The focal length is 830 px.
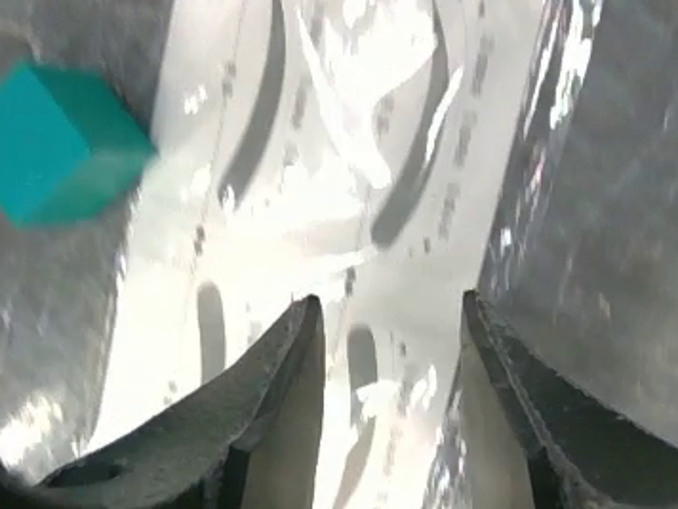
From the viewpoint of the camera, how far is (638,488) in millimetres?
66

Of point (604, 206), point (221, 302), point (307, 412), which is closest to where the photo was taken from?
point (307, 412)

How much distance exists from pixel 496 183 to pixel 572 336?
3.6 cm

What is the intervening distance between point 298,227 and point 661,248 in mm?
78

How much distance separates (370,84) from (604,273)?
0.06 m

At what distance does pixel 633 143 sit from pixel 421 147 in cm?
4.4

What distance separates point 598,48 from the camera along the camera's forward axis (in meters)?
0.16

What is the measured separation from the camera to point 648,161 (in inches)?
6.37

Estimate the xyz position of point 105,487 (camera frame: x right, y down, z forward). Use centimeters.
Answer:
(-1.9, 1.9, 7.0)

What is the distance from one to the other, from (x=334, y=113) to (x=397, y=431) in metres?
0.07

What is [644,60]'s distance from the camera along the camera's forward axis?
0.16 metres

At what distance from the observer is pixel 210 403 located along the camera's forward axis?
0.10 meters

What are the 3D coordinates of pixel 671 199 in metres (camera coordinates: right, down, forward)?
(0.067, -0.011, 0.162)

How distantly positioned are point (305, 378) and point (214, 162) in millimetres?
79

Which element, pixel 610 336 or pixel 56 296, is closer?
pixel 610 336

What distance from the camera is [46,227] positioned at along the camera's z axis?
202 mm

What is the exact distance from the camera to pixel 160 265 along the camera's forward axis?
19.4 centimetres

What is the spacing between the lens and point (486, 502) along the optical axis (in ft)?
0.38

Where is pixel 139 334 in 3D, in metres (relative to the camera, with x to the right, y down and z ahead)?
(-0.046, 0.019, 0.198)

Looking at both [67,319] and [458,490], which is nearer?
[458,490]

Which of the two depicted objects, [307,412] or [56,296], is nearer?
[307,412]

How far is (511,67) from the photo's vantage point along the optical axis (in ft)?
0.55

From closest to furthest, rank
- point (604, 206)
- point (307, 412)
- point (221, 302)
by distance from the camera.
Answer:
1. point (307, 412)
2. point (604, 206)
3. point (221, 302)
